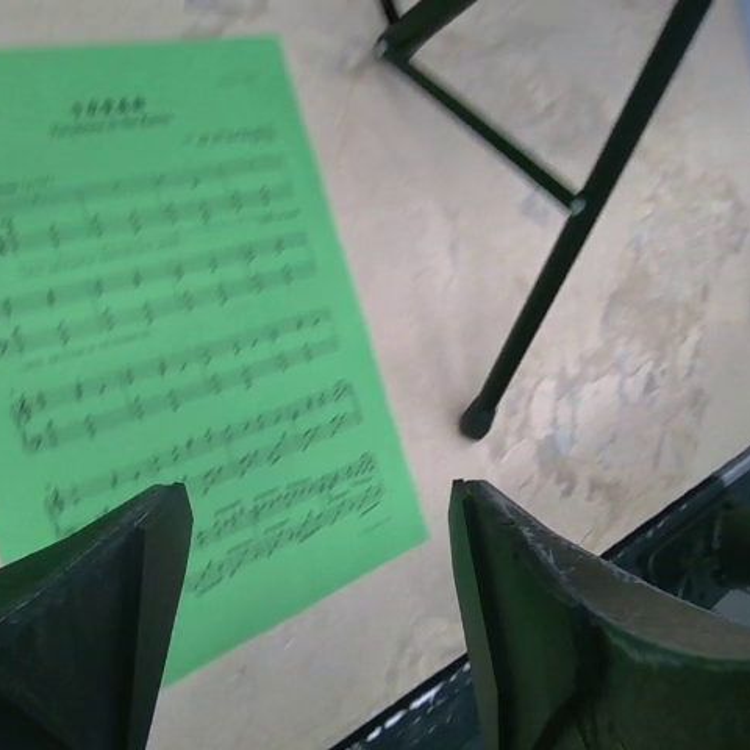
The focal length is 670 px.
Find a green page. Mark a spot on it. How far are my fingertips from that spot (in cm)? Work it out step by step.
Where the fingertips would meet: pixel (321, 495), depth ≈ 14.8 cm
Green page: pixel (91, 178), depth ≈ 30.9 cm
Forward = object depth - fingertip depth = 30.9 - 14.8 = 16.1 cm
Right of the fingertips ≈ -11.5 cm
Down from the fingertips ≈ -11.9 cm
Distance = √(forward² + right² + down²) = √(16.1² + (-11.5)² + (-11.9)²) = 23.1 cm
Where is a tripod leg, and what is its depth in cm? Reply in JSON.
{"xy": [496, 386], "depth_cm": 38.2}
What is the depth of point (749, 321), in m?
0.605
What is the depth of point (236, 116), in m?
0.351
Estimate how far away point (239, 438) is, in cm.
33.9
